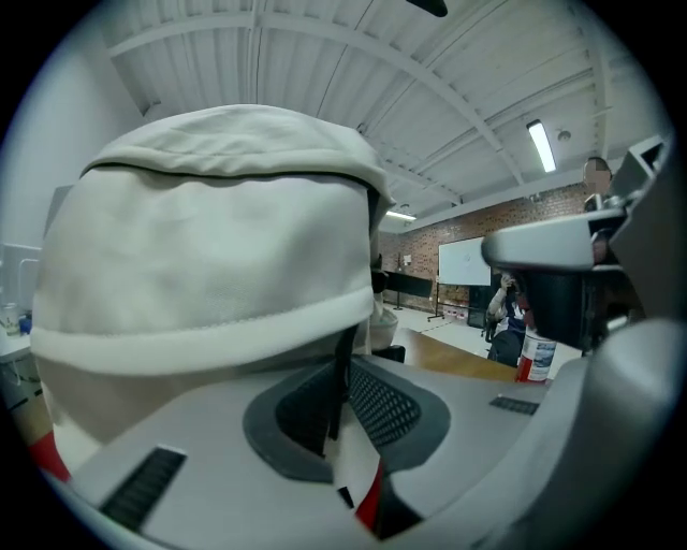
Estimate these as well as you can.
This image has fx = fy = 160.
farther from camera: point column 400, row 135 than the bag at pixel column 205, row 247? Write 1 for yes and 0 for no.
1
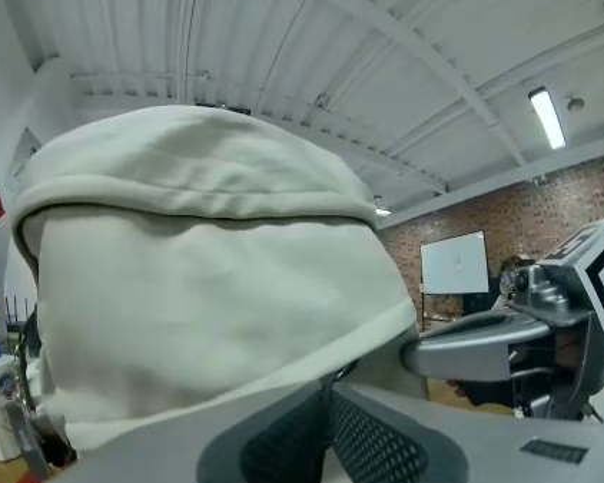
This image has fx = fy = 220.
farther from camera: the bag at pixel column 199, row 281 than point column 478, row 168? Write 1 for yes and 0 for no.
0
